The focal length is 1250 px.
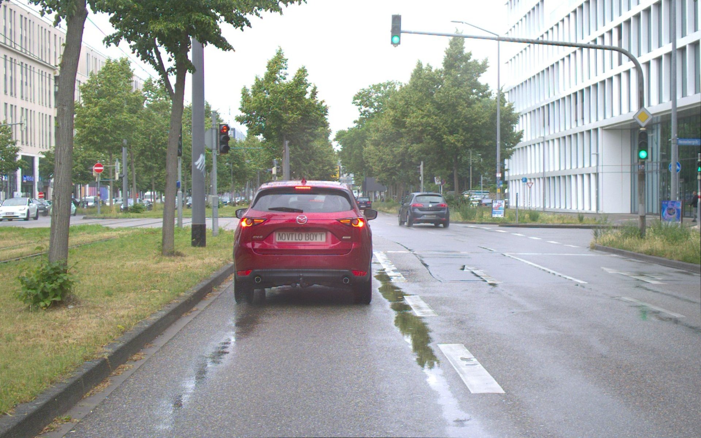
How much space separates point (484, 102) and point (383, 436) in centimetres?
7286

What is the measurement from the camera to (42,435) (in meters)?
7.57

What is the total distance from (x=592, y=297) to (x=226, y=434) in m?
11.5

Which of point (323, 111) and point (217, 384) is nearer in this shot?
point (217, 384)

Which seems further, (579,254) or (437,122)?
(437,122)

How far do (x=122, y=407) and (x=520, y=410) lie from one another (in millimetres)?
2782

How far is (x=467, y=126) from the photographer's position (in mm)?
77816

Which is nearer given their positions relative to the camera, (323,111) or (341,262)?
(341,262)

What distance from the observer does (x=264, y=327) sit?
45.1 ft

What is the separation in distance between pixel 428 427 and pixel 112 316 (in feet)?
20.3

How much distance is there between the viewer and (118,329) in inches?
472

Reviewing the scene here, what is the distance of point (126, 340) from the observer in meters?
11.4

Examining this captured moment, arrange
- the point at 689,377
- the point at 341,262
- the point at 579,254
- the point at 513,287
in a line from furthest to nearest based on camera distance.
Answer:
the point at 579,254
the point at 513,287
the point at 341,262
the point at 689,377

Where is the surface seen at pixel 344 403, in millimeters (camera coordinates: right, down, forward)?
(-23, 1339, 8946)

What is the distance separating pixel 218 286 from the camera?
18.1 meters

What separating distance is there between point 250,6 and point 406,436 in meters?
15.7

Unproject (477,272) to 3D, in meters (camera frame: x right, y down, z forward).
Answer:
(2.45, 1.09, 23.77)

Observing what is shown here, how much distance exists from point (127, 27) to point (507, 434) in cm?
1677

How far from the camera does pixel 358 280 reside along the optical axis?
637 inches

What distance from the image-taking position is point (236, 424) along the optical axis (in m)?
8.14

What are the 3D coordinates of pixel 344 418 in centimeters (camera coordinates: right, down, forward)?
(-2, 135, 837)

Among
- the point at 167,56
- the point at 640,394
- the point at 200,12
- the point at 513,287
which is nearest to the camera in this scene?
the point at 640,394

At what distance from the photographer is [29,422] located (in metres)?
7.42
